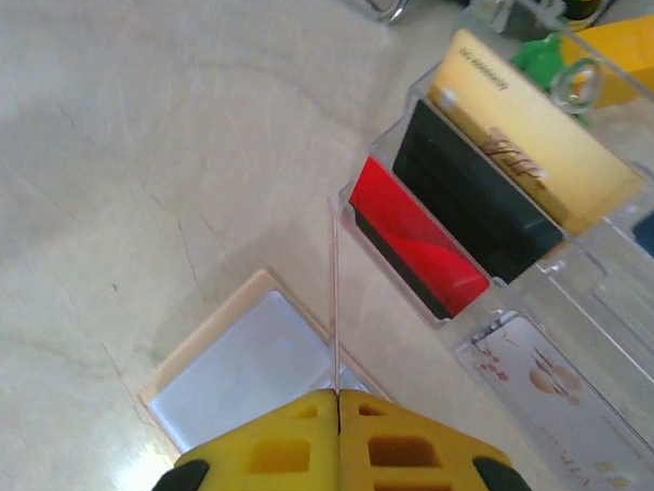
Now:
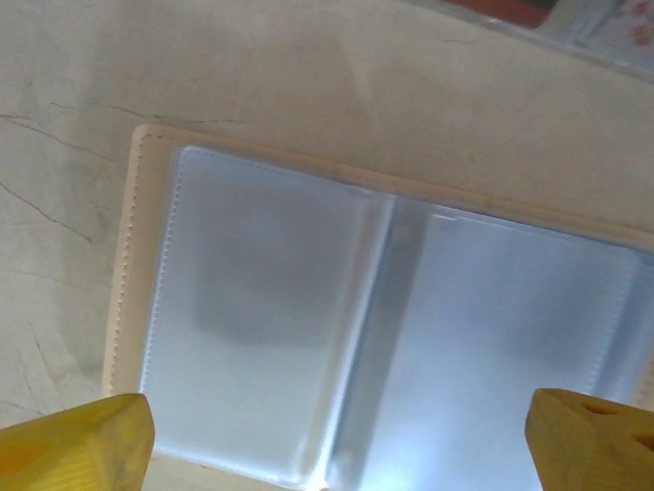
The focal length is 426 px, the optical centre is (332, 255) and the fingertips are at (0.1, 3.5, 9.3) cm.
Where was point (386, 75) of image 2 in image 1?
[374, 315]
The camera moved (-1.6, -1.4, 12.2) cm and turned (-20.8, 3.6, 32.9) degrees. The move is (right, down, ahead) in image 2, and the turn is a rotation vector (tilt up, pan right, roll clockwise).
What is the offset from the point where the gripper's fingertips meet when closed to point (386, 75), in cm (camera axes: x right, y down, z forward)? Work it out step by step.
In image 1: (374, 315)
Lens distortion: small
Without the rotation = (374, 315) rotated by (20.8, -3.6, -32.9) degrees = (331, 141)
Disparity in y = 141 − 75 = 66 px
Pixels from centre = 141 − 255 = -114 px
Depth = (focal length × move down − pixels from centre × move ahead) / disparity = (426 × (-1.4) − (-114) × 12.2) / 66 = (-596.4 − (-1390.8)) / 66 = 794.4 / 66 = 12.0 cm
Right of the camera = (x − centre x) × depth / focal length = (386 − 332) × 12.0 / 426 = 1.5 cm
Down from the camera = (y − centre y) × depth / focal length = (75 − 255) × 12.0 / 426 = -5.1 cm
From the fingertips = (right, down, depth) − fingertips = (1.5, -5.1, 12.0) − (0.1, 3.5, 9.3) = (1.4, -8.6, 2.7) cm
Between the fingers? no
